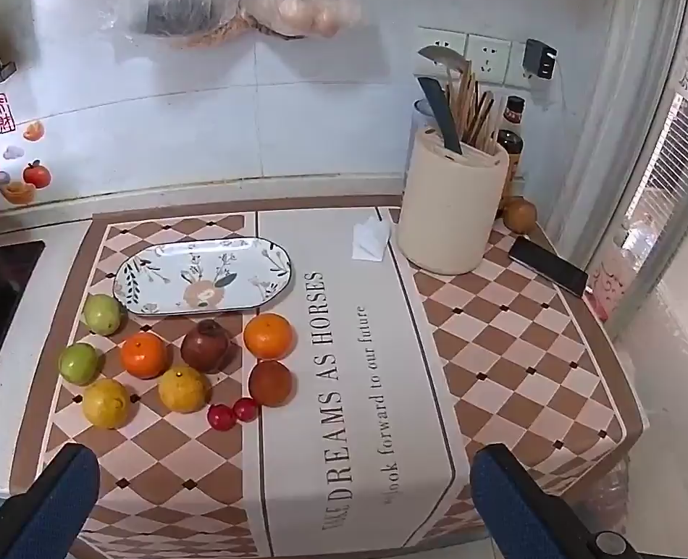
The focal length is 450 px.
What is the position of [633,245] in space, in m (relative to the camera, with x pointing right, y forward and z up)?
(0.569, 0.742, 0.079)

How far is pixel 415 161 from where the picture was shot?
676mm

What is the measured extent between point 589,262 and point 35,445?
1.048 m

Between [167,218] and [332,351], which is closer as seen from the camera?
[332,351]

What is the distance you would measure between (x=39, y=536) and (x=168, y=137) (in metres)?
0.785

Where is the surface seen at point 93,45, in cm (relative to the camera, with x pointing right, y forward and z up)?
(-39.4, 58.0, 40.1)

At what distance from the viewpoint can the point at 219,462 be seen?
0.482m

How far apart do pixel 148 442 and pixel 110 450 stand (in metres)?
0.053

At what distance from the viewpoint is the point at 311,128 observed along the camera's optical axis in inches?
30.79

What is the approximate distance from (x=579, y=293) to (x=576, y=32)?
50.3 cm

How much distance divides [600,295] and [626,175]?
0.855 feet

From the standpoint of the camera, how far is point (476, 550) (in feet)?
3.683

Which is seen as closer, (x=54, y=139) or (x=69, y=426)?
(x=69, y=426)

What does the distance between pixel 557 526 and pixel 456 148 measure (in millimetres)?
623

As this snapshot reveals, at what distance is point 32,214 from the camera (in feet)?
2.491

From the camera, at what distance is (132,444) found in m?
0.482

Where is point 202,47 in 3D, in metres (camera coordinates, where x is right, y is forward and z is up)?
(-0.217, 0.636, 0.386)

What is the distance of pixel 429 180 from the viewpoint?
2.147 ft

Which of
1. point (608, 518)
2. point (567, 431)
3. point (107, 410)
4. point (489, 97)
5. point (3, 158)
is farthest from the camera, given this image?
point (608, 518)

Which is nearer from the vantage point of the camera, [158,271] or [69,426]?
[69,426]

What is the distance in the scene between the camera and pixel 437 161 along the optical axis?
2.056ft

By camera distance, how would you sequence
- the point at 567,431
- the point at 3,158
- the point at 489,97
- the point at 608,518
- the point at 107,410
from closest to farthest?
the point at 107,410 < the point at 567,431 < the point at 489,97 < the point at 3,158 < the point at 608,518

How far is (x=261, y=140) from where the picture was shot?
30.79 inches
